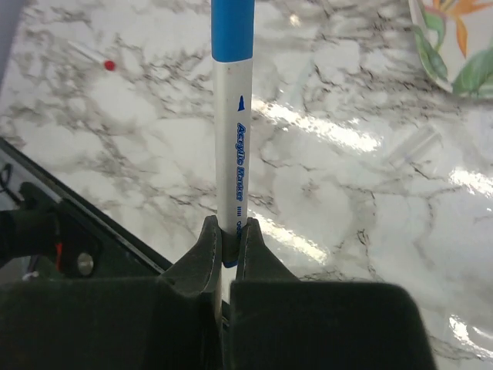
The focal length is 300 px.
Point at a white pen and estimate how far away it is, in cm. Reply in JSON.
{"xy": [232, 27], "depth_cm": 8.7}
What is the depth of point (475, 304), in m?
0.217
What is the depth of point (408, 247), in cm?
23.7
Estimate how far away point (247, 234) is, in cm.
11.7
